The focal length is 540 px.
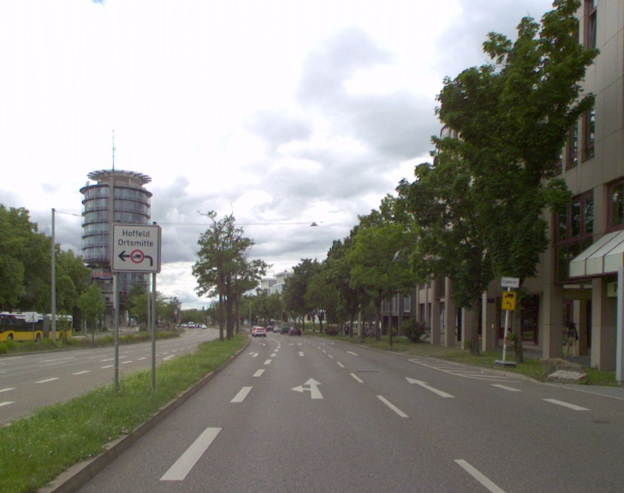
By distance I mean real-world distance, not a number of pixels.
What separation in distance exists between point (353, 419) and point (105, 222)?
6.51 m

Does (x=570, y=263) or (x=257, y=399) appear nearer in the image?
(x=257, y=399)

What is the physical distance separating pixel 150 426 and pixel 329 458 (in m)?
3.38

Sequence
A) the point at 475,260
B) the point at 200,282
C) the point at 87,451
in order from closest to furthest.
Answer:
1. the point at 87,451
2. the point at 475,260
3. the point at 200,282

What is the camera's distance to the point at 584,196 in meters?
22.1

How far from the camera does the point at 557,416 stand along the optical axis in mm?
9227

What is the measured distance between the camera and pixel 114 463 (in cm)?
589

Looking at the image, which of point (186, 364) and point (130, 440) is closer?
point (130, 440)

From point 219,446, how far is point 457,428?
3620 millimetres

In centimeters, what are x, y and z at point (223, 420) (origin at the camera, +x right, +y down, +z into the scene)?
(-154, 292, 884)

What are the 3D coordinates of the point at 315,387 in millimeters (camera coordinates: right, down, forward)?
(35, 3613, 13808)

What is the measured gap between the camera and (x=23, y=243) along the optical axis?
5970 centimetres

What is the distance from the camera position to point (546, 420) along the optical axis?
28.8 feet

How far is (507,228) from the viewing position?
21048 mm

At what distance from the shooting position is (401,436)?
7.43 m

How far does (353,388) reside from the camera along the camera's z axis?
13422mm

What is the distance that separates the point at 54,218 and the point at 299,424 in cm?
3978

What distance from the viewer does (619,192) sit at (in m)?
20.5

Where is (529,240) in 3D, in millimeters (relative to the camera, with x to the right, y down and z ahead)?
(7710, -95, 20573)

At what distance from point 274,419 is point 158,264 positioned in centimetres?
450

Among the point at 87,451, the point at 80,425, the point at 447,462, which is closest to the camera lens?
the point at 87,451

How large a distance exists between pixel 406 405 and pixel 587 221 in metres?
17.0

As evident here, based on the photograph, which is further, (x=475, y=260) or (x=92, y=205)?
(x=475, y=260)
